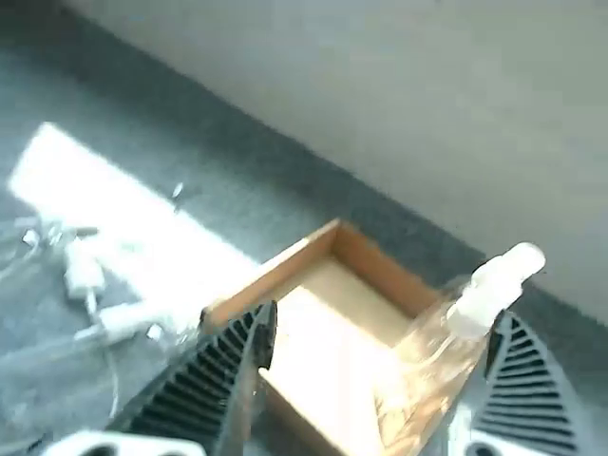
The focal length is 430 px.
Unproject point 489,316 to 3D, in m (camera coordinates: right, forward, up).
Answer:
(0.090, 0.221, -0.045)

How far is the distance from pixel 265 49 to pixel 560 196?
1.074 ft

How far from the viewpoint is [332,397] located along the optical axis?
0.979 ft

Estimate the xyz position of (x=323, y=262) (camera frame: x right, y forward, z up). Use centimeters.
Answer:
(0.8, 38.3, -3.1)

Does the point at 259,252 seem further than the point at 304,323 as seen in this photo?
Yes

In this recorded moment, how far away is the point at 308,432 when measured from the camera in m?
0.257

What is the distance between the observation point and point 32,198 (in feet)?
1.142

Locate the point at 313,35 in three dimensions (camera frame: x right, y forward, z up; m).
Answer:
(-0.002, 0.425, 0.191)

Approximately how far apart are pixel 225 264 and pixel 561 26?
31.5 centimetres

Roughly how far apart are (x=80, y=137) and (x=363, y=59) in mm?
282

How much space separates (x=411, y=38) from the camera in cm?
37.8

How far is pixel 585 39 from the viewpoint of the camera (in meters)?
0.312

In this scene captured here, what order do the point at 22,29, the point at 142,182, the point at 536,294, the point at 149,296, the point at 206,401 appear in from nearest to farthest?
the point at 206,401, the point at 149,296, the point at 142,182, the point at 536,294, the point at 22,29

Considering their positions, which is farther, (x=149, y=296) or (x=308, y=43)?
(x=308, y=43)

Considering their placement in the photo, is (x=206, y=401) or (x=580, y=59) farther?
(x=580, y=59)

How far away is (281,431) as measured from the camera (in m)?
0.275

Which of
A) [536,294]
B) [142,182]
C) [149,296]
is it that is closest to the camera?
[149,296]

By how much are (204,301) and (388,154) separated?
0.247 metres

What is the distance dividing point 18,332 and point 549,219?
1.428 feet

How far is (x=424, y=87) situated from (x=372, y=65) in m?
0.054

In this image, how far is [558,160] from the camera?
37.1 centimetres

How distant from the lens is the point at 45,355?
0.266 meters

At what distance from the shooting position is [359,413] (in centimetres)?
29.6
